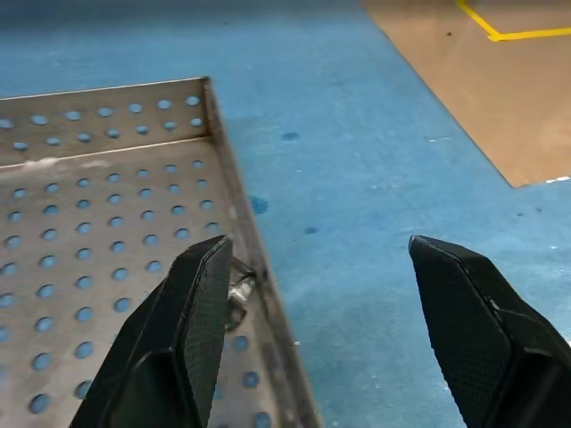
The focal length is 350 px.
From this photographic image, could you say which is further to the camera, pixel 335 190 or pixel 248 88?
pixel 248 88

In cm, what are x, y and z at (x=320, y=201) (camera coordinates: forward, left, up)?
(19.3, -2.1, 0.8)

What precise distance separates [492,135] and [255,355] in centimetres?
22.4

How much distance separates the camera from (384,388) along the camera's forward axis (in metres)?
0.14

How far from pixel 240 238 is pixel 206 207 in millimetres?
29

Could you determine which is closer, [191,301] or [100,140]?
[191,301]

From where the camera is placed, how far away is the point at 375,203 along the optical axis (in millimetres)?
199

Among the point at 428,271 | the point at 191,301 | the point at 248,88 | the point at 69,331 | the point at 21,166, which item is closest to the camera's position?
the point at 191,301

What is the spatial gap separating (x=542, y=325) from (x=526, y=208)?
0.18 metres

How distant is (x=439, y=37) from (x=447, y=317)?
332 mm

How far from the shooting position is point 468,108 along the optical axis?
10.48 inches

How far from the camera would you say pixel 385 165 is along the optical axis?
8.60 inches

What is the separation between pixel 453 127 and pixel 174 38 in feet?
0.73

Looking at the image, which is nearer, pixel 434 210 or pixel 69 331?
pixel 69 331

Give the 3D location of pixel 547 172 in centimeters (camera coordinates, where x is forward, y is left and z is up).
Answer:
(23.3, -17.5, 3.0)

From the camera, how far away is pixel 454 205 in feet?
0.68

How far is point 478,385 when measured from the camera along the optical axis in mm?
69

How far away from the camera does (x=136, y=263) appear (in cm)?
16.4

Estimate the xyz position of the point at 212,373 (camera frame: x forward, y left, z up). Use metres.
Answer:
(0.077, 0.015, -0.034)

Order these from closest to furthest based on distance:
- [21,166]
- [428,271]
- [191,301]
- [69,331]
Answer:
[191,301] < [428,271] < [69,331] < [21,166]

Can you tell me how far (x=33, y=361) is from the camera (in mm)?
136

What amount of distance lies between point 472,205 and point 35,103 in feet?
0.79

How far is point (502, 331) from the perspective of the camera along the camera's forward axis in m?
0.06
